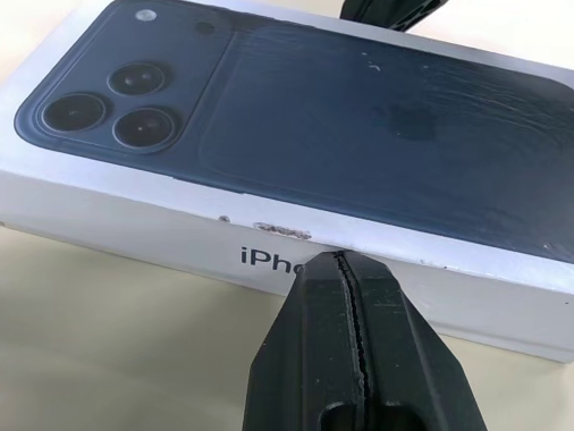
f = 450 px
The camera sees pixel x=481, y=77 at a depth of 138 mm.
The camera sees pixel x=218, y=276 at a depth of 123 mm.
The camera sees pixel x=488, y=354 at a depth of 126 mm.
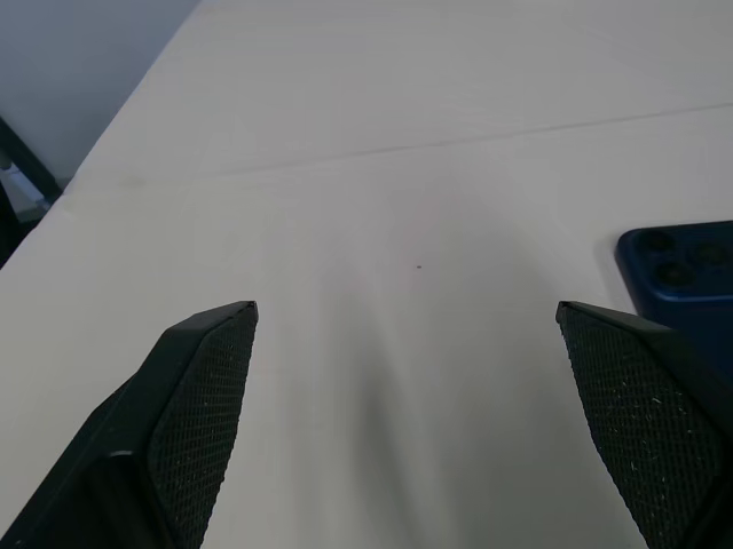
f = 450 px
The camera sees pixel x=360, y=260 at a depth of 233 mm.
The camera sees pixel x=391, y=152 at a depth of 295 mm.
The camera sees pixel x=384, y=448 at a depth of 167 mm.
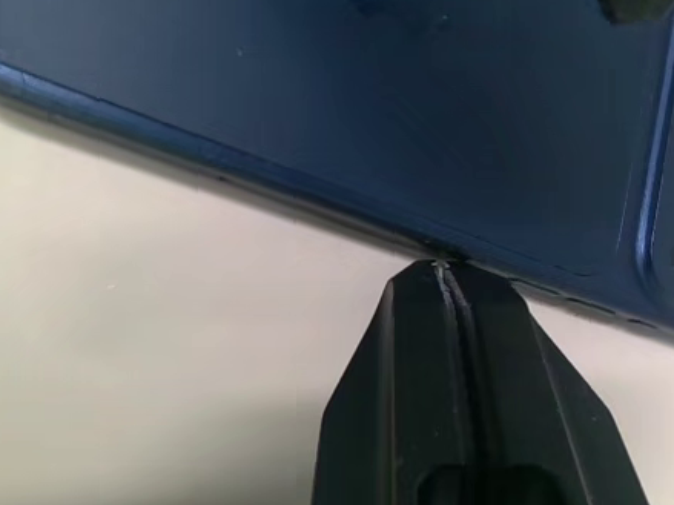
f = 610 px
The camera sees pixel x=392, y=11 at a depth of 96 mm.
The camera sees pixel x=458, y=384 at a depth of 65 mm.
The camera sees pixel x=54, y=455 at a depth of 93 mm.
